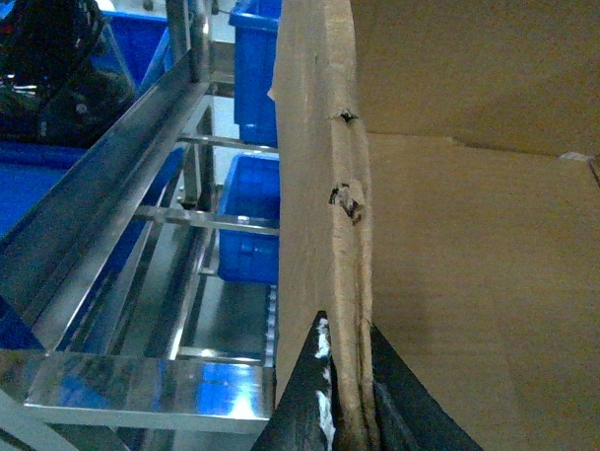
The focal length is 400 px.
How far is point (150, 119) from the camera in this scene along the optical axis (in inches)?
23.32

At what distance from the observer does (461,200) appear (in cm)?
33.4

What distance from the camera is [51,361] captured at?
28.3cm

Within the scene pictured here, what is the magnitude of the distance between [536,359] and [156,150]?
52.5 centimetres

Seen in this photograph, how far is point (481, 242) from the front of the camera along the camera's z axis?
31.6cm

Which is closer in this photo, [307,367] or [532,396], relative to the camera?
[307,367]

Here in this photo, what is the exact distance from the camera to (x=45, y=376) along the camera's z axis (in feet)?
0.905

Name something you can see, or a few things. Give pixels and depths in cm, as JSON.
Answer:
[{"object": "steel rail", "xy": [109, 186], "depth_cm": 46.7}]

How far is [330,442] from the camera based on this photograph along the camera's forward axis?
61 mm

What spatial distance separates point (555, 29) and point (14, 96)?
0.679m

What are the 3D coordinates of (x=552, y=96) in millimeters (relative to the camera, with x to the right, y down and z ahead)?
(200, -103, 313)

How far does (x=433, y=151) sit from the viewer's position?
35.4 centimetres

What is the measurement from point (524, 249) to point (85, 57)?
66.9 cm

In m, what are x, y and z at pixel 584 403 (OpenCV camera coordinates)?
(0.190, 0.119, 0.260)

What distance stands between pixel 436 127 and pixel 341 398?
321 millimetres

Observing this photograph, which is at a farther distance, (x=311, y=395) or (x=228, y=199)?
(x=228, y=199)

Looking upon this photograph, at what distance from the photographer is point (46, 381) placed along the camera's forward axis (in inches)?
10.77

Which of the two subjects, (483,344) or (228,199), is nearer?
(483,344)
